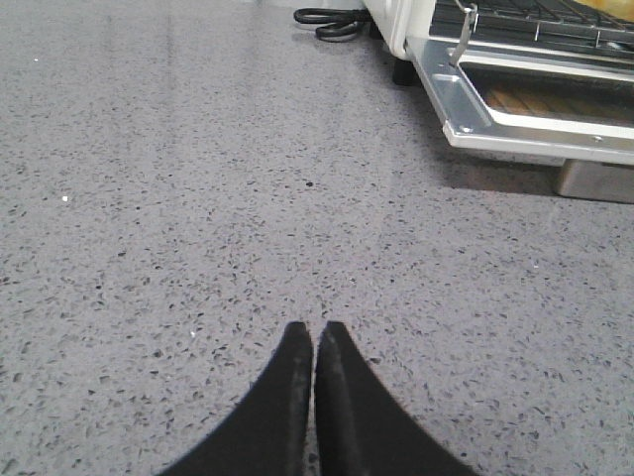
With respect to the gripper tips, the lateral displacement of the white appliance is 0.160 m to the right.
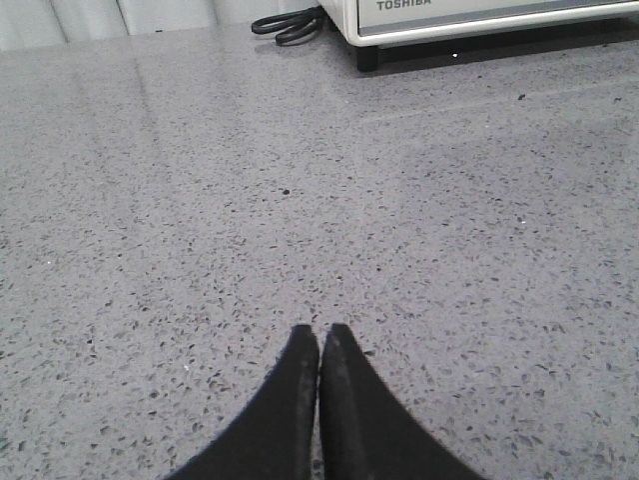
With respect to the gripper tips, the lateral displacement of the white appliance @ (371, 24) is 0.043 m to the right.
